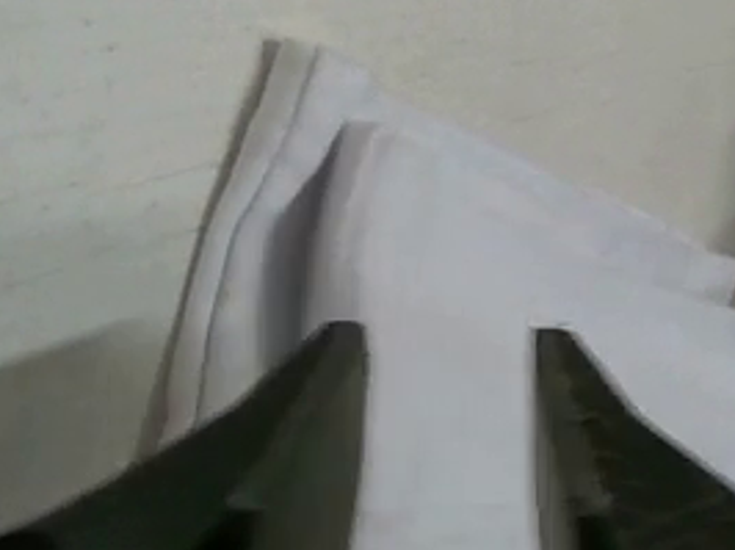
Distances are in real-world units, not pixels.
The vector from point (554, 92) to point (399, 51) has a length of 8.1 centimetres.
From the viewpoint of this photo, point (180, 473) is 9.5 centimetres away.
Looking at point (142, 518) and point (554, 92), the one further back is point (554, 92).
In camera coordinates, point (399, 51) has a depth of 21.7 centimetres.
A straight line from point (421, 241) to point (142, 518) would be 15.8 centimetres long.
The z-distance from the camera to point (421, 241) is 23.9 centimetres.
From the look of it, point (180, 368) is 18.1 centimetres from the camera.
